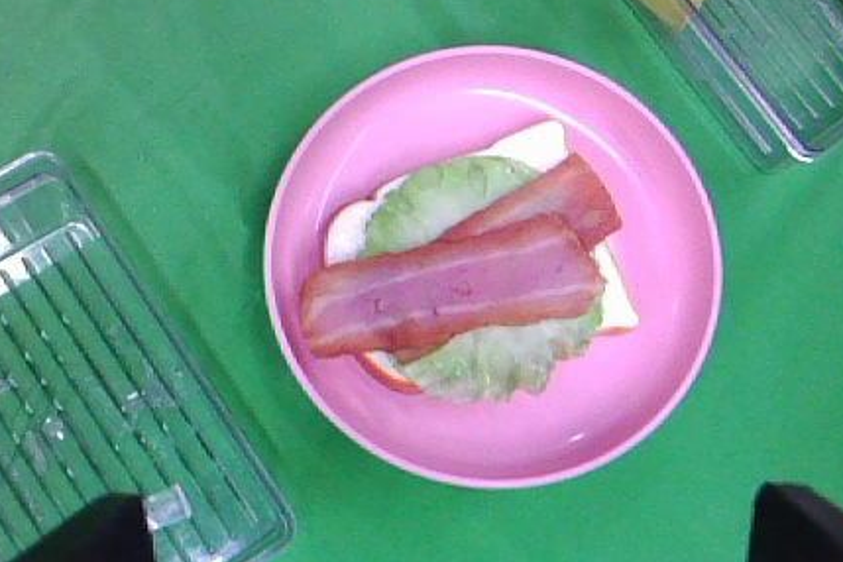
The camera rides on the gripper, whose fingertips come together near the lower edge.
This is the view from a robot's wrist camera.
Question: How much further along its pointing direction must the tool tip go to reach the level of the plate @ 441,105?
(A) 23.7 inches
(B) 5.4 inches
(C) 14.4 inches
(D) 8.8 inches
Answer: C

